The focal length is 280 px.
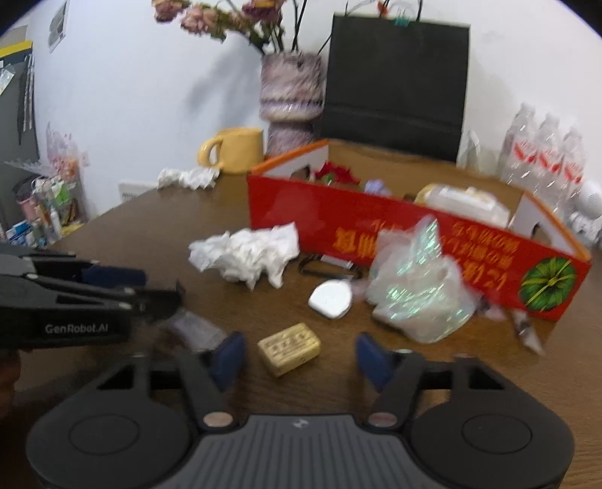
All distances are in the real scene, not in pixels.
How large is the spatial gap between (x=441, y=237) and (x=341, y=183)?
13.3cm

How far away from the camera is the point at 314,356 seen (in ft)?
0.539

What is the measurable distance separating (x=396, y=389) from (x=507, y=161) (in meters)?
0.556

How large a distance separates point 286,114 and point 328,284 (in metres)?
0.421

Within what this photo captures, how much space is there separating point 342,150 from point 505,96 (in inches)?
15.30

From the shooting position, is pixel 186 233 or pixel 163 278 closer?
pixel 163 278

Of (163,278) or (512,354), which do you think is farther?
(163,278)

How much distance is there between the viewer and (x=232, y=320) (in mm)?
192

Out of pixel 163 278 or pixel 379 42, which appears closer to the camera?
pixel 163 278

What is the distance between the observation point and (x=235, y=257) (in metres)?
0.199

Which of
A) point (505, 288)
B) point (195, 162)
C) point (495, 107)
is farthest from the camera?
point (195, 162)

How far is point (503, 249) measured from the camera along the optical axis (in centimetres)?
17.8

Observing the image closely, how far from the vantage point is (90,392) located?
0.054 metres

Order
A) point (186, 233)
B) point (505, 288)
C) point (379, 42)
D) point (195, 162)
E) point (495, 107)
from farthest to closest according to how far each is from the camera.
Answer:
point (195, 162) > point (495, 107) > point (379, 42) > point (186, 233) > point (505, 288)

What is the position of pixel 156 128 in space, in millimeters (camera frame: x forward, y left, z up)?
(791, 509, 501)

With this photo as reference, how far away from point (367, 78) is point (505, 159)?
1.008ft

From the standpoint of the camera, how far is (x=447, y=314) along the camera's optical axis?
5.89 inches

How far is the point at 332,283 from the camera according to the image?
0.204 metres

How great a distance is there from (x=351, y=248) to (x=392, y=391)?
0.179 m

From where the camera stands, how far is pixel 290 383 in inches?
5.99

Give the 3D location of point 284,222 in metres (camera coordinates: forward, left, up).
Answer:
(0.252, 0.016, 0.044)

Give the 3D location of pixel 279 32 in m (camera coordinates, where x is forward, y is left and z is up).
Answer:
(0.379, 0.041, 0.444)

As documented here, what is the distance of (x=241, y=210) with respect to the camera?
0.351 meters
